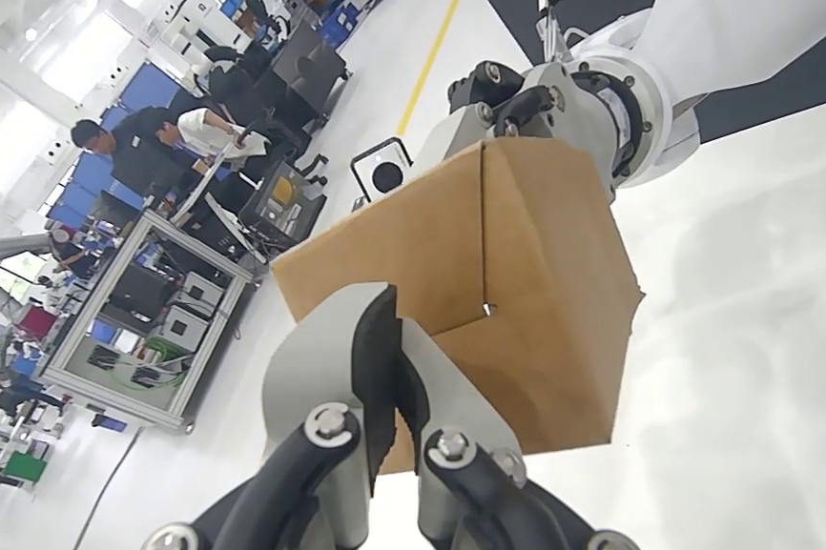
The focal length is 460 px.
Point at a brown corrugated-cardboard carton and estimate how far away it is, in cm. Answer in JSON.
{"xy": [514, 228], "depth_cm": 12.4}
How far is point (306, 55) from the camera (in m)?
4.180
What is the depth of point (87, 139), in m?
2.824
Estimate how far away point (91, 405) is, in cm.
277.4
